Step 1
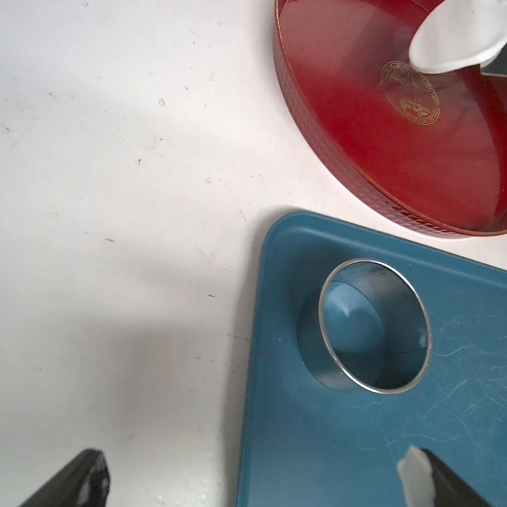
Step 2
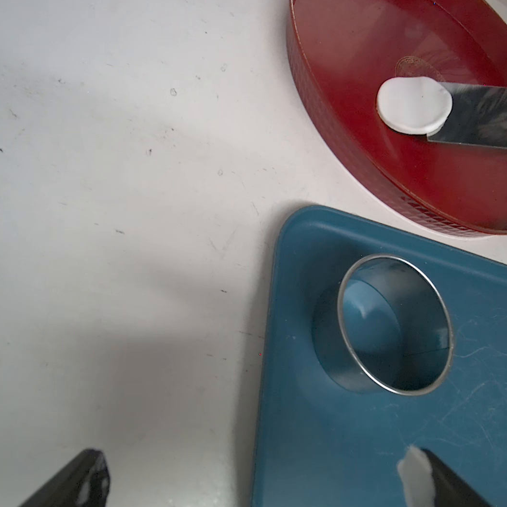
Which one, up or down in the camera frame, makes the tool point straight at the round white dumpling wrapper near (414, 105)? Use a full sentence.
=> In the wrist camera frame, the gripper points at the round white dumpling wrapper near (414, 105) by going up.
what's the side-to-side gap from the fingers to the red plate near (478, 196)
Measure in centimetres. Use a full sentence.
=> The TCP must translate sideways to align with the red plate near (478, 196), by 19.3 centimeters to the right.
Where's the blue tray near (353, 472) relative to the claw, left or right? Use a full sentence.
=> The blue tray near (353, 472) is positioned to the gripper's right.
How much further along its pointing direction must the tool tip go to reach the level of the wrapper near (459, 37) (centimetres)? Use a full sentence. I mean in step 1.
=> In the gripper's forward direction, the gap from the tips to the wrapper near (459, 37) measures 18.9 centimeters.
